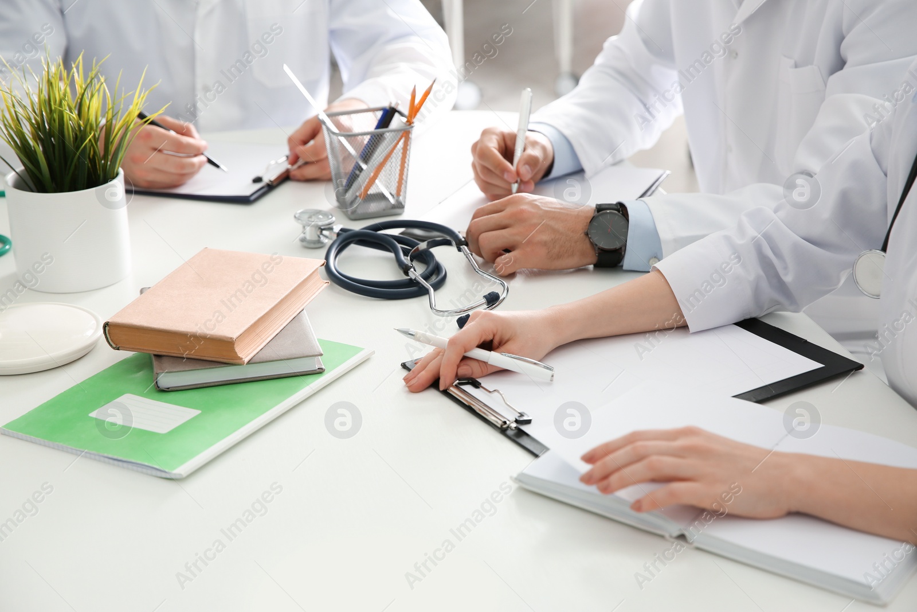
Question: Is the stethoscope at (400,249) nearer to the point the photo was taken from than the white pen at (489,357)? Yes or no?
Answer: no

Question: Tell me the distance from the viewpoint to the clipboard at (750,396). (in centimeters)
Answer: 70.4cm

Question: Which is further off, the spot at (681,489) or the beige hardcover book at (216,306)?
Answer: the beige hardcover book at (216,306)

